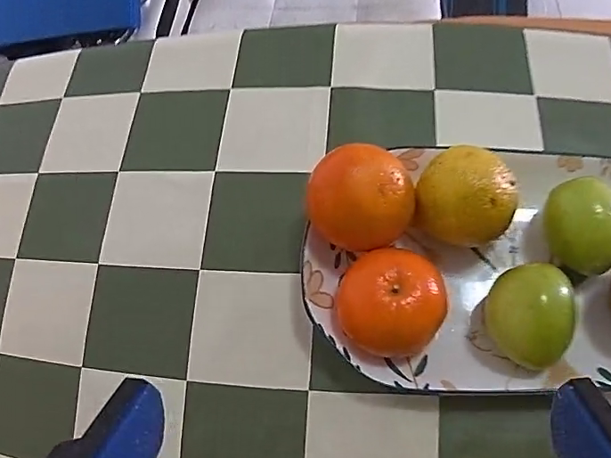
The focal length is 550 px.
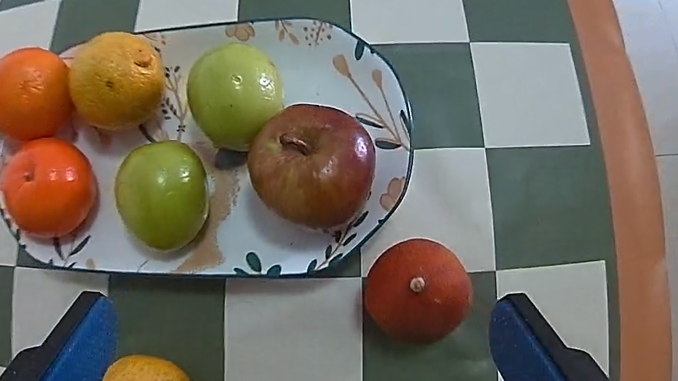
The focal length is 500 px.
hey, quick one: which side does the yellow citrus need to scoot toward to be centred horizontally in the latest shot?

right

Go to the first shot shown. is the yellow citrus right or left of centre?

right

